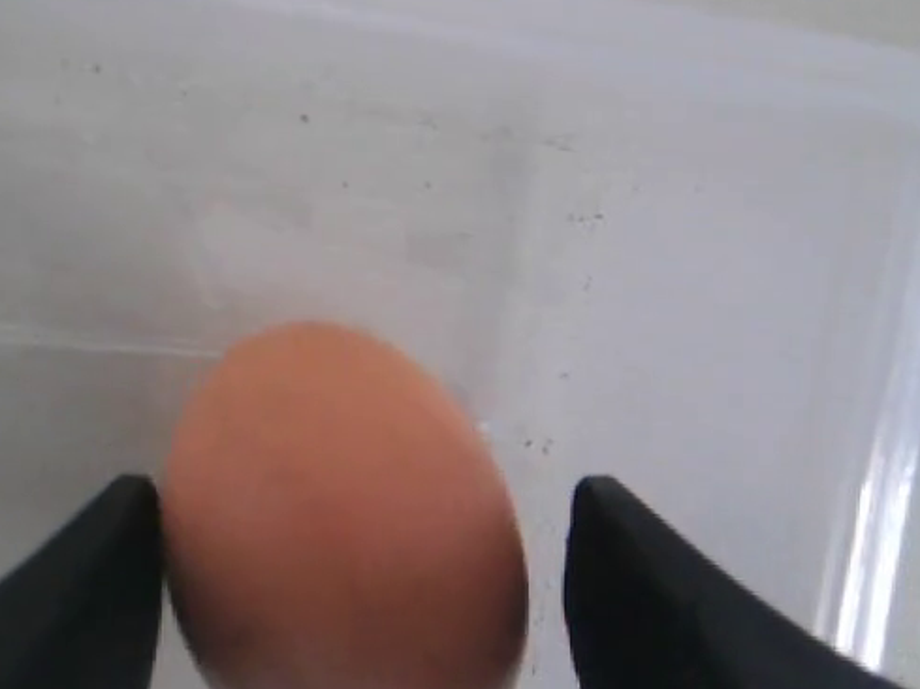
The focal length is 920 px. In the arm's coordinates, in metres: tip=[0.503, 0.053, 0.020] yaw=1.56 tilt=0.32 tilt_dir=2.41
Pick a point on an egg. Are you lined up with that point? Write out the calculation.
Egg: pixel (347, 552)
Spot straight below the gripper: (375, 540)
Gap right in the picture ~ -0.008 m
Gap up in the picture ~ 0.008 m
Picture right, in the arm's axes = (cos(yaw), sin(yaw)) = (cos(1.56), sin(1.56)) = (0.011, 1.000)
Picture up, in the arm's axes = (-sin(yaw), cos(yaw)) = (-1.000, 0.011)
Move = gap right * picture right + gap up * picture up = -0.008 * (0.011, 1.000) + 0.008 * (-1.000, 0.011) = (-0.008, -0.008) m
Goal = tip + move = (0.503, 0.053) + (-0.008, -0.008) = (0.495, 0.045) m
Length of the move = sqrt((-0.008)**2 + (-0.008)**2) = 0.011 m
Lined up (within 0.02 m)? 0.011 < 0.02, so yes
